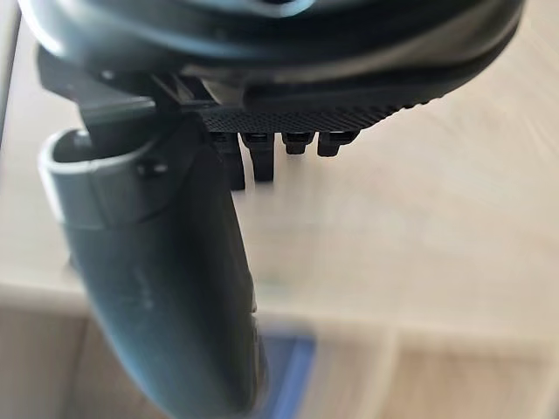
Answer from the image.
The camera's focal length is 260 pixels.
1. How far back is point <350, 175> relative to point <59, 83>, as seen by the camera? (Unit: millimeters)
196 mm
2. How far away does point <210, 149> sit from the point where this was shot? (Unit: millimeters)
61 mm
3. If you measured from the camera, would point <108, 39> or point <204, 333> be closer?
point <108, 39>
4. Point <336, 94> is how far from the camera? (Unit: millimeters)
53 mm
